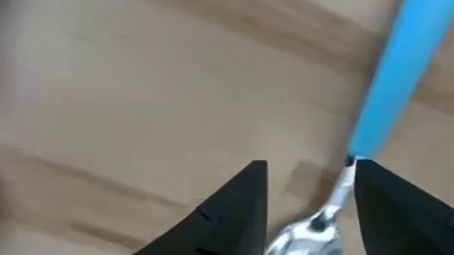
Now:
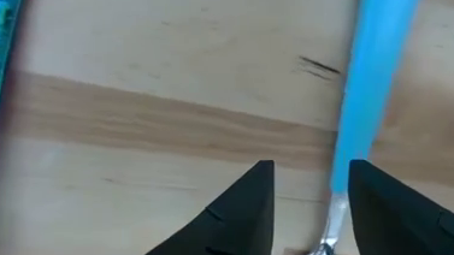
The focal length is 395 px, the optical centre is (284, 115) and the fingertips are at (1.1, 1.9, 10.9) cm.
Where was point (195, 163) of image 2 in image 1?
[224, 36]
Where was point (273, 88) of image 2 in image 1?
out of view
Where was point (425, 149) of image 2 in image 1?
out of view
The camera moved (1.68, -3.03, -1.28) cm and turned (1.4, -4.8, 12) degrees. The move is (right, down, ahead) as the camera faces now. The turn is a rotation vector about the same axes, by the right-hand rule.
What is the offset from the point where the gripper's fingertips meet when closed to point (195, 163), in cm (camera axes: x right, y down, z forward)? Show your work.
Match in image 1: (224, 36)
Lens distortion: small
With the camera's turn undone = (224, 36) rotated by (-1.4, 4.8, -12) degrees = (244, 57)
Parallax in y = 57 - 163 = -106 px
Pixels from centre = 57 - 115 = -58 px
Depth = (focal length * move down - pixels from centre * move ahead) / parallax = (395 * (-3.03) - (-58) * (-1.28)) / (-106) = (-1196.85 - 74.24) / (-106) = -1271.09 / (-106) = 12.0 cm
Right of the camera = (x - centre x) * depth / focal length = (195 - 284) * 12.0 / 395 = -2.7 cm
Down from the camera = (y - centre y) * depth / focal length = (163 - 115) * 12.0 / 395 = 1.5 cm
From the fingertips = (right, down, depth) - fingertips = (-2.7, 1.5, 12.0) - (1.1, 1.9, 10.9) = (-3.8, -0.4, 1.1) cm
Between the fingers? maybe
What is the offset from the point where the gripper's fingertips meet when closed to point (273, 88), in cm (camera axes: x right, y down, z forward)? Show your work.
Match in image 1: out of view, so can't triangulate
Depth by eye ~ 11.7 cm
Right of the camera = (x - centre x) * depth / focal length = (273 - 284) * 11.7 / 395 = -0.3 cm
Down from the camera = (y - centre y) * depth / focal length = (88 - 115) * 11.7 / 395 = -0.8 cm
From the fingertips = (right, down, depth) - fingertips = (-0.3, -0.8, 11.7) - (1.1, 1.9, 10.9) = (-1.4, -2.7, 0.8) cm
Between the fingers? no
